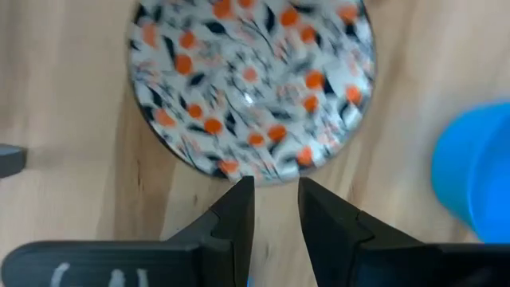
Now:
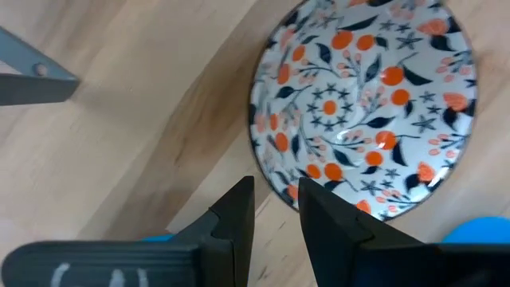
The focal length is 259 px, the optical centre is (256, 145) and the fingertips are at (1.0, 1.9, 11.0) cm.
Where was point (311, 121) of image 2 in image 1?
[238, 95]
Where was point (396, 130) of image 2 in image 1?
[319, 65]
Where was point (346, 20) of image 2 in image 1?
out of view
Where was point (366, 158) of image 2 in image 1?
[304, 105]
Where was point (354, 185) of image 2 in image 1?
[298, 136]
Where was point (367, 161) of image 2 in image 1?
[305, 107]
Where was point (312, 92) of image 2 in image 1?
[225, 67]
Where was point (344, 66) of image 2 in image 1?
[242, 29]
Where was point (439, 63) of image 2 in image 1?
out of view
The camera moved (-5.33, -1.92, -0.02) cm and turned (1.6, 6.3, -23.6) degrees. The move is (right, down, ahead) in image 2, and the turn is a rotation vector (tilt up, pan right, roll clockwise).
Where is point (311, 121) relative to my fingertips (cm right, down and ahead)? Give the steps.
Same point in image 1: (238, 95)
Lens distortion: small
With the camera's turn undone = (238, 95) rotated by (-1.6, -6.3, 23.6) degrees = (230, 93)
Parallax in x = 230 − 311 = -81 px
Pixels from centre = 230 − 256 = -26 px
Depth = (focal length × move right − pixels from centre × move ahead) / parallax = (259 × (-5.33) − (-26) × (-0.02)) / (-81) = (-1380.47 − 0.52) / (-81) = -1380.99 / (-81) = 17.0 cm
Right of the camera = (x − centre x) × depth / focal length = (311 − 256) × 17.0 / 259 = 3.6 cm
Down from the camera = (y − centre y) × depth / focal length = (121 − 145) × 17.0 / 259 = -1.6 cm
Offset = (right, down, depth) − fingertips = (3.6, -1.6, 17.0) − (1.0, 1.9, 11.0) = (2.6, -3.5, 6.0) cm
Would the fingertips close on that exact spot? no
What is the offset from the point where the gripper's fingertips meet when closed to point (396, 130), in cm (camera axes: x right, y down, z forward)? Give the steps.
Same point in image 1: (319, 65)
Lens distortion: small
With the camera's turn undone = (319, 65) rotated by (-1.6, -6.3, 23.6) degrees = (314, 100)
Parallax in x = 314 − 396 = -82 px
Pixels from centre = 314 − 256 = 58 px
Depth = (focal length × move right − pixels from centre × move ahead) / parallax = (259 × (-5.33) − 58 × (-0.02)) / (-82) = (-1380.47 − (-1.16)) / (-82) = -1379.31 / (-82) = 16.8 cm
Right of the camera = (x − centre x) × depth / focal length = (396 − 256) × 16.8 / 259 = 9.1 cm
Down from the camera = (y − centre y) × depth / focal length = (130 − 145) × 16.8 / 259 = -1.0 cm
Offset = (right, down, depth) − fingertips = (9.1, -1.0, 16.8) − (1.0, 1.9, 11.0) = (8.1, -2.9, 5.8) cm
Would the fingertips close on that exact spot? no
